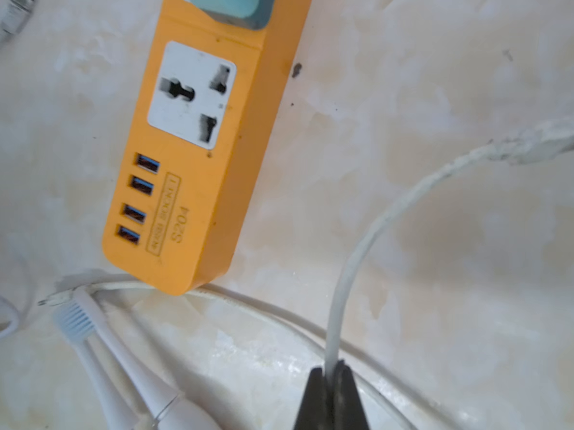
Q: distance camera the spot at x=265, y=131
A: About 5.9 inches from the camera.
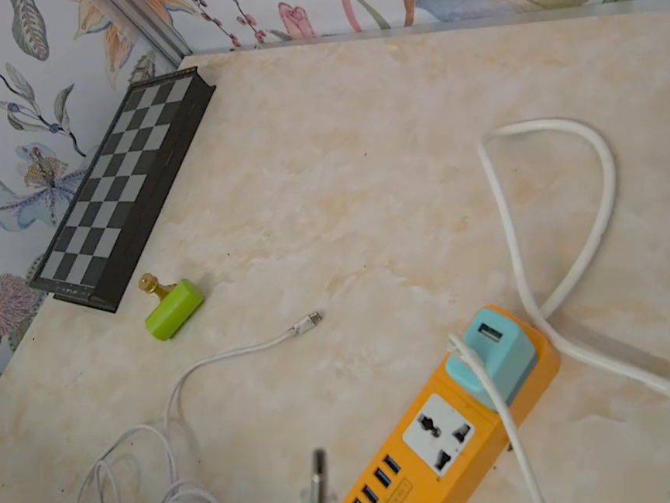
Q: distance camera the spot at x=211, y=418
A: About 17.8 inches from the camera.
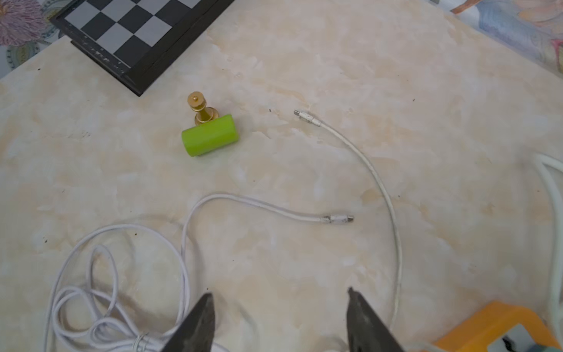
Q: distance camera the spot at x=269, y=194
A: About 10.9 inches from the camera.
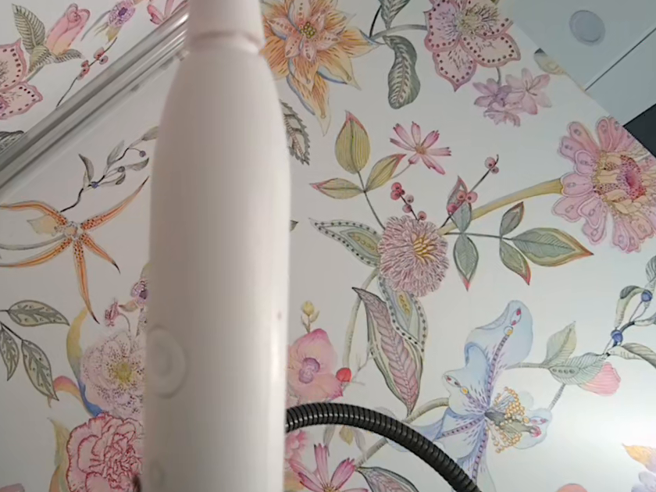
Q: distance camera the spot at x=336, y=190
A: About 29.3 inches from the camera.
